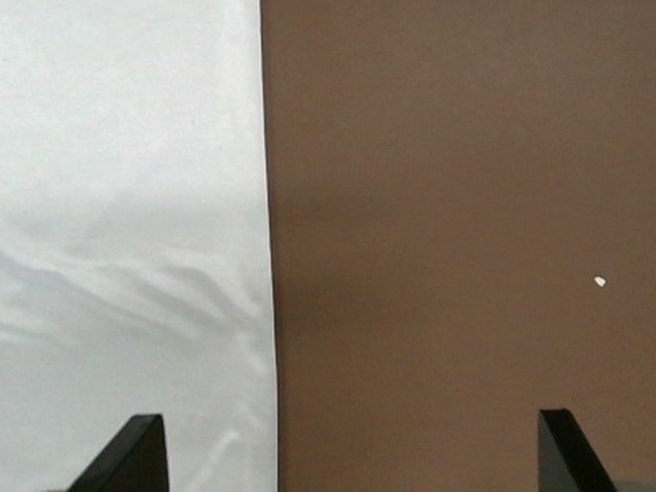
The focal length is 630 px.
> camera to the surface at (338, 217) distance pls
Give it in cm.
Maybe 56.7 cm.
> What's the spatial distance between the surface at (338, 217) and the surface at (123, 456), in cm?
Best guess: 43.9 cm.
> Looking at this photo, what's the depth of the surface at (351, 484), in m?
The depth is 0.618 m.
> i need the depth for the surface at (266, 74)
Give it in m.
Roughly 0.547 m.
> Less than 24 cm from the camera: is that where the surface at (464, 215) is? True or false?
false
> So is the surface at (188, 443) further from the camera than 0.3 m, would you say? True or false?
true
